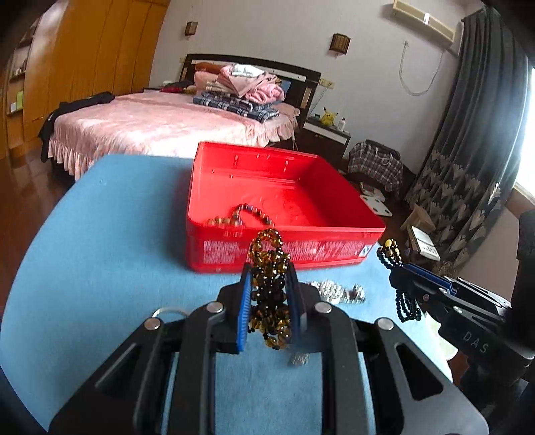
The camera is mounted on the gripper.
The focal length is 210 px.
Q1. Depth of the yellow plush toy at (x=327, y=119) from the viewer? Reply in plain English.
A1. 1.824 metres or so.

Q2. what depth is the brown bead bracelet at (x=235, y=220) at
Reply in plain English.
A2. The depth is 0.282 metres.

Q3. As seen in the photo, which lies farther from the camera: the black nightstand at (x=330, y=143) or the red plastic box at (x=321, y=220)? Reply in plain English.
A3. It would be the black nightstand.

